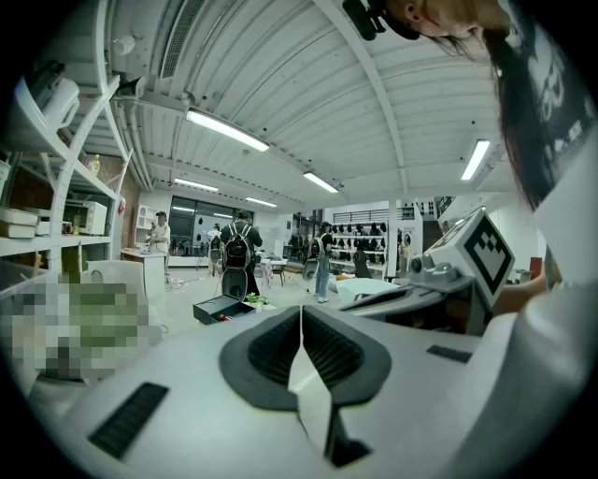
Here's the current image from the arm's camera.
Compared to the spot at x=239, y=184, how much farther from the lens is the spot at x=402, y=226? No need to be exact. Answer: 1.4 m
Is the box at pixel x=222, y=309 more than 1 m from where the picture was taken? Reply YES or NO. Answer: NO
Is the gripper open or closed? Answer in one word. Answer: Closed
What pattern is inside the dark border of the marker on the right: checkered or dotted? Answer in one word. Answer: Checkered
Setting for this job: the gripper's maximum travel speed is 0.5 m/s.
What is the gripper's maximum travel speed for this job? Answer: The maximum travel speed is 0.5 m/s.
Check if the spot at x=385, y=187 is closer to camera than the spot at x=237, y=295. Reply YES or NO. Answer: NO
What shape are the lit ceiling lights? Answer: The ceiling lights are long, thin rectangles.
